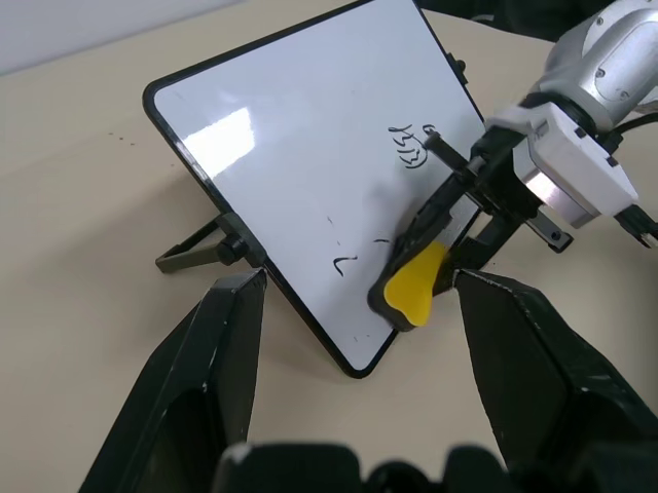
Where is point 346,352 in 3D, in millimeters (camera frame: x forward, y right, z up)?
(232, 10, -60)

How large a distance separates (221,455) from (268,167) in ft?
0.589

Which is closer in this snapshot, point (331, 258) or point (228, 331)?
point (228, 331)

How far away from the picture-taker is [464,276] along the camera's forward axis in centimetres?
10.9

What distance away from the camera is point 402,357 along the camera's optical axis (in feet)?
0.816

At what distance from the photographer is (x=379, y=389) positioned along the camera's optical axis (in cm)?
23.5

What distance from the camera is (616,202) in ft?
0.556

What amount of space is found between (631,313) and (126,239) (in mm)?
369

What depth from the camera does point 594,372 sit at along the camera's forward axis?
64mm

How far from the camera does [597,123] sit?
218 millimetres

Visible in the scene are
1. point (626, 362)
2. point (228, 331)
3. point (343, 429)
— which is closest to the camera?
point (228, 331)

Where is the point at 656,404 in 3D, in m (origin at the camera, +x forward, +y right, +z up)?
(0.234, 0.192, -0.091)

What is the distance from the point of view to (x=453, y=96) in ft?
1.161

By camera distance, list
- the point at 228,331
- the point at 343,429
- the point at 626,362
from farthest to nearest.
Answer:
the point at 626,362, the point at 343,429, the point at 228,331

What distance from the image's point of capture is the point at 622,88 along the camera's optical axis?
21.1cm

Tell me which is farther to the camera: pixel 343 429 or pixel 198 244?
pixel 198 244

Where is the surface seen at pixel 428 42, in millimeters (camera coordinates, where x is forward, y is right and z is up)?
(348, 86, 179)

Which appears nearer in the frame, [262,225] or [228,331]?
[228,331]

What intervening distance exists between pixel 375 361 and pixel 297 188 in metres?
0.112

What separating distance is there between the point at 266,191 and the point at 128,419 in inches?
6.86

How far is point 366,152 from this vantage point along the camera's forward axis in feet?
0.907

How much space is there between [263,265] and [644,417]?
0.175 metres

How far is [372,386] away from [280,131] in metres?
0.159
